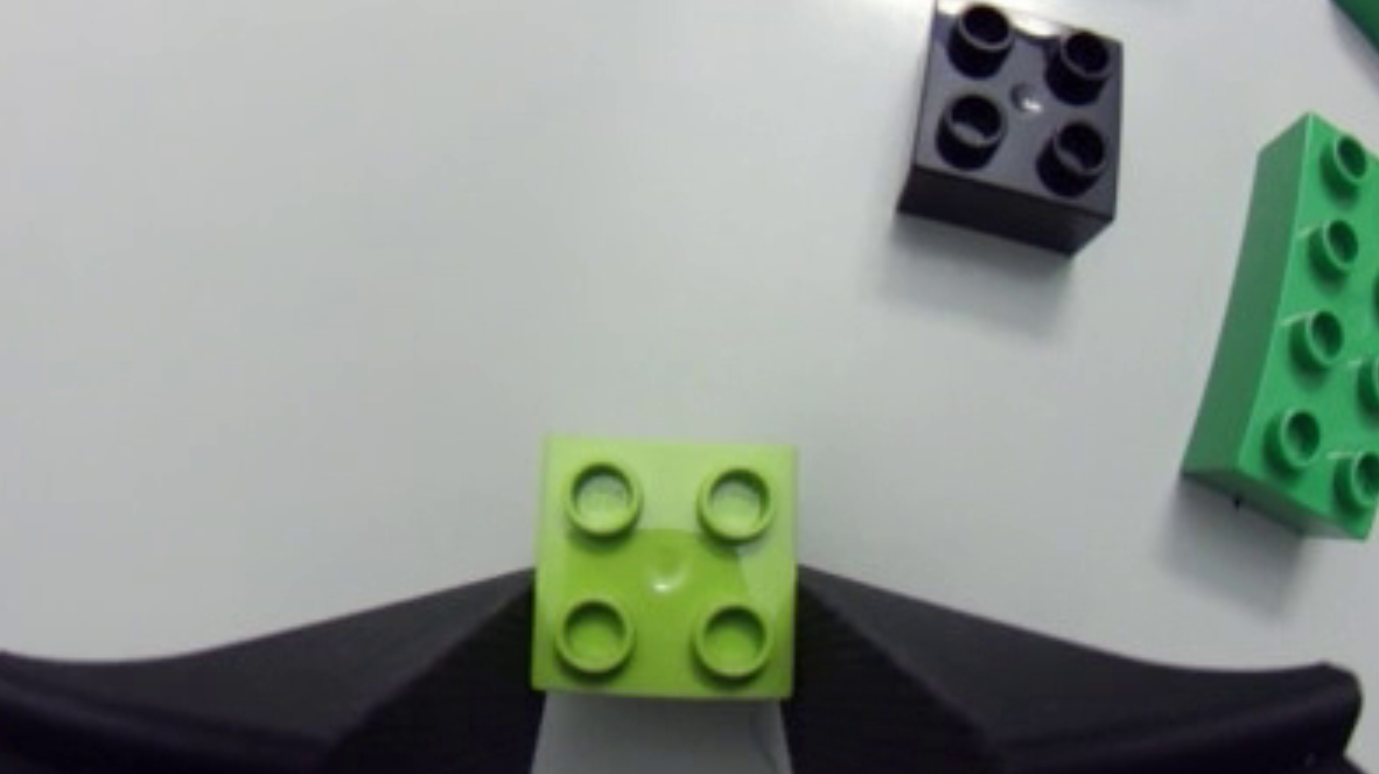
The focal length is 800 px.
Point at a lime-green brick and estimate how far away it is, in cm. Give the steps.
Location: (666, 516)
Edges: (536, 563), (791, 574)
Size in the image = √((791 − 536)² + (574 − 563)²) = 255 px
True size ≈ 3.0 cm
Depth = focal length × true size / size in the image = 800 × 3.0 / 255 = 9.4 cm
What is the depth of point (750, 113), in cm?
12.9
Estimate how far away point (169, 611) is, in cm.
13.5
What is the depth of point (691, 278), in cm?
12.7
